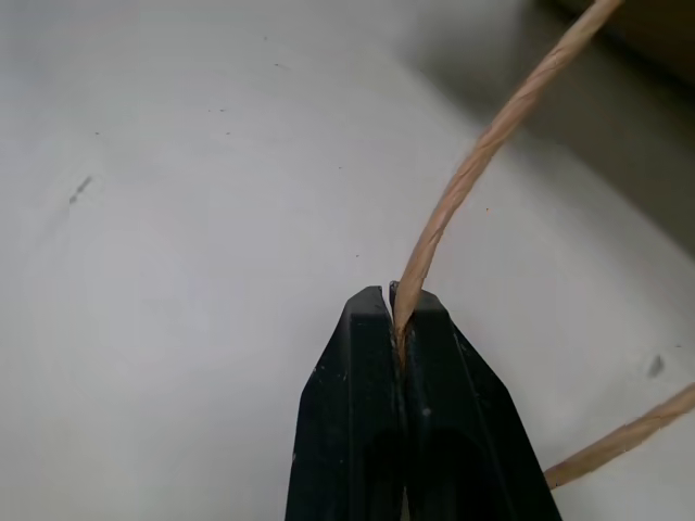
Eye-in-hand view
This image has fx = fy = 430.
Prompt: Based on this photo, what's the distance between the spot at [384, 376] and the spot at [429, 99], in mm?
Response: 110

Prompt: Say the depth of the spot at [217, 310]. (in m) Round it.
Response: 0.11

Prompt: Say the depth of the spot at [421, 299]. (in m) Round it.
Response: 0.08

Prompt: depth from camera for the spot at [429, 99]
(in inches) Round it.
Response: 6

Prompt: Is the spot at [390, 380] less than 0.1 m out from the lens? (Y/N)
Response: Y

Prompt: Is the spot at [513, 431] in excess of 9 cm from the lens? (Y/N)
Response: N

